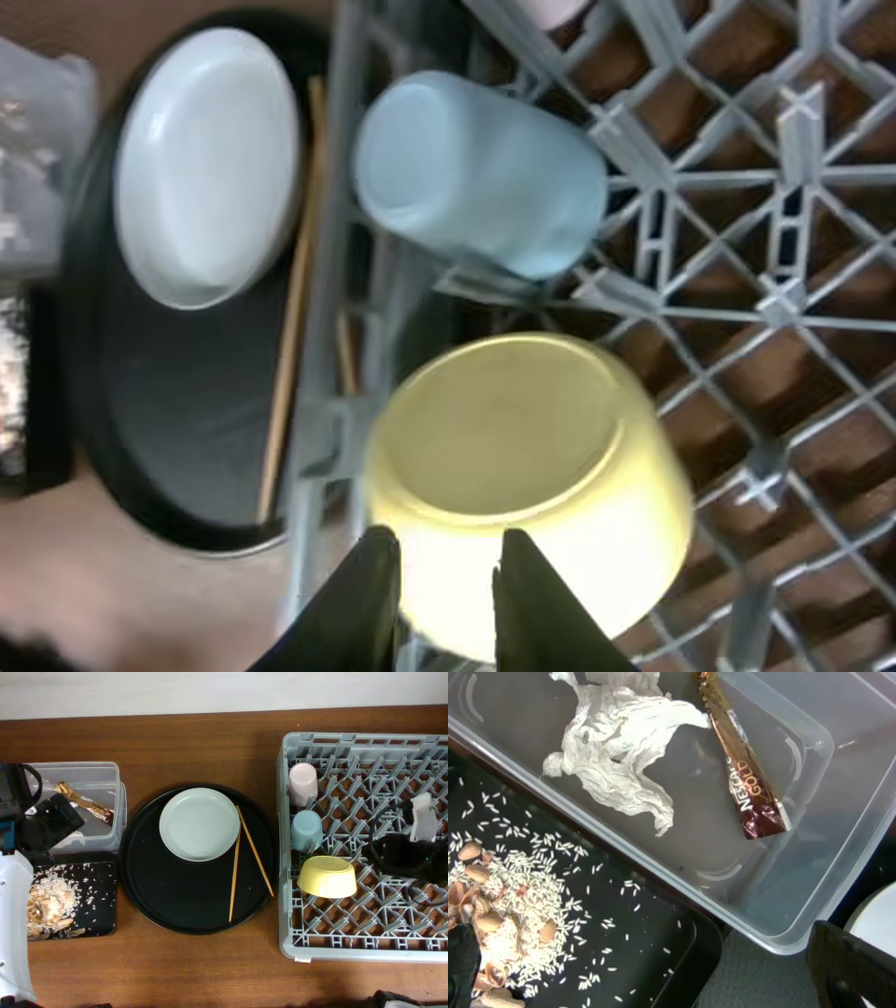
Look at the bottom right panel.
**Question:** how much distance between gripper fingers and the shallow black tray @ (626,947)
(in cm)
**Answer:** 19.7

